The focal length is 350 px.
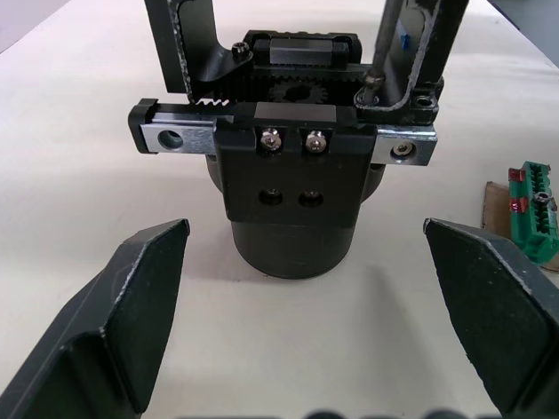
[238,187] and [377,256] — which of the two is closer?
[238,187]

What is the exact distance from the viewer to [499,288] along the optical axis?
6.7 centimetres

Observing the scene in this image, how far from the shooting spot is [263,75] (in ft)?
0.32

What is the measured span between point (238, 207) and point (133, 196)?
80 mm

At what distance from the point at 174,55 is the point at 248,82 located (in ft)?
0.08

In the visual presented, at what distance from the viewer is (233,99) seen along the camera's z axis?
0.10 meters

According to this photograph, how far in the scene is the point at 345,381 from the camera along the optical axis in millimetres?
99

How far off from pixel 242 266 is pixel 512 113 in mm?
171

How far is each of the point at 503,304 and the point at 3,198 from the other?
0.18 meters

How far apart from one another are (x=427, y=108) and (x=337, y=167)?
25mm

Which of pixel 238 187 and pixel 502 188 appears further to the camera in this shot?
pixel 502 188

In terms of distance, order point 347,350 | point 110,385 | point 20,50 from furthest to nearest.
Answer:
point 20,50 → point 347,350 → point 110,385

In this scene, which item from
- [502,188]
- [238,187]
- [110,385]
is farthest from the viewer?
[502,188]

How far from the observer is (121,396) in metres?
0.06

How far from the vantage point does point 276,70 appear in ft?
0.33

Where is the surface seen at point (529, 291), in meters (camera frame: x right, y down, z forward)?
(0.045, 0.015, 0.061)

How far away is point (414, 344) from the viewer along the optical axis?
105 millimetres

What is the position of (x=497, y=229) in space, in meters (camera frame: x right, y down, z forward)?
(0.085, 0.008, 0.135)

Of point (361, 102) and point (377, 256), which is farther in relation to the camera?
point (377, 256)

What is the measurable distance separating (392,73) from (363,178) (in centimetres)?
2.7

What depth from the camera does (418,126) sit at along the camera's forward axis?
0.08m

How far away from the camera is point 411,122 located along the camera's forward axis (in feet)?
0.27

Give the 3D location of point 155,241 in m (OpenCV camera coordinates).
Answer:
(-0.028, 0.007, 0.080)
